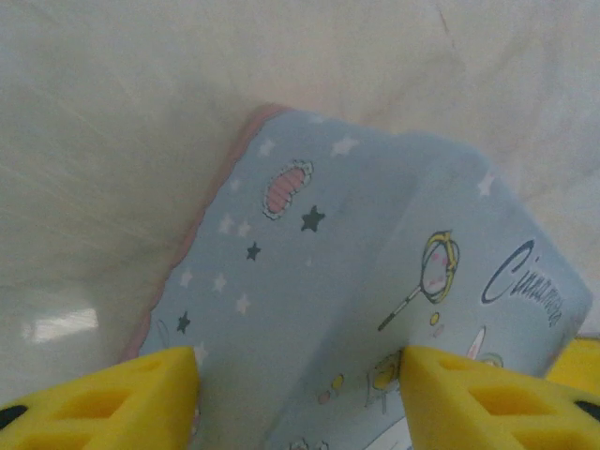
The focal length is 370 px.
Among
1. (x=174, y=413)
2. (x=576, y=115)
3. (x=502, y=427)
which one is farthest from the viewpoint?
(x=576, y=115)

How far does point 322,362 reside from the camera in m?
0.08

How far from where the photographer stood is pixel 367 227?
80mm

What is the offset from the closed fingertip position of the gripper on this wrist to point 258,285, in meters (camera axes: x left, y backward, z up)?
(0.010, -0.002, 0.020)

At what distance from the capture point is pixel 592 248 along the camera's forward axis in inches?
16.21

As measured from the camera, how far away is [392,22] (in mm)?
141

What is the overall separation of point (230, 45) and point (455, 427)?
0.11 meters

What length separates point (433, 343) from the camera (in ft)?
0.32

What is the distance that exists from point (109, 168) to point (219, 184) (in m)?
0.04

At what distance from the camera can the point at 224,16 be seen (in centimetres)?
10.7

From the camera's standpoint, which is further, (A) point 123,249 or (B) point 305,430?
(A) point 123,249

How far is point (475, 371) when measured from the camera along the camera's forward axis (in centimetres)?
7.4

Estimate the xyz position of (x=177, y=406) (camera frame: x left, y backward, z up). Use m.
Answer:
(0.025, -0.079, -0.039)

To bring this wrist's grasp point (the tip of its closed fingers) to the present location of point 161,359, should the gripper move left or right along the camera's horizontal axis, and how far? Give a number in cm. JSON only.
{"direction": "left", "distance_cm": 3.1}

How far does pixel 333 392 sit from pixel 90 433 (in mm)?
49

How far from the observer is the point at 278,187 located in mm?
103

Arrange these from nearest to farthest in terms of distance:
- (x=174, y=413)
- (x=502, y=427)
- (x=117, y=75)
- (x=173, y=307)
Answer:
(x=502, y=427), (x=174, y=413), (x=117, y=75), (x=173, y=307)

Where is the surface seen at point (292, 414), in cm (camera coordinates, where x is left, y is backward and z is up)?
(0.1, -8.0, -4.1)

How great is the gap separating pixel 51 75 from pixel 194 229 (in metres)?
0.06

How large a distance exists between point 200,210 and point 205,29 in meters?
0.06

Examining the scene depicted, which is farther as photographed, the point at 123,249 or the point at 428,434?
the point at 123,249

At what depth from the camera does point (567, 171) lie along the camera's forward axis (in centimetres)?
28.8

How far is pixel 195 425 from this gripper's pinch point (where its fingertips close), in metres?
0.03

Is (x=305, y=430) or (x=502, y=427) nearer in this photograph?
(x=502, y=427)

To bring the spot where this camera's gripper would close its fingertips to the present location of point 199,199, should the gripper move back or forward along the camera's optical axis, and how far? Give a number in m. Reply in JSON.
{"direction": "forward", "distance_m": 0.033}

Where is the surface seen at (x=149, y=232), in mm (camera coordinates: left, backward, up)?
(48, -121, -2)

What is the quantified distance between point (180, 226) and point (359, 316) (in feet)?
0.24
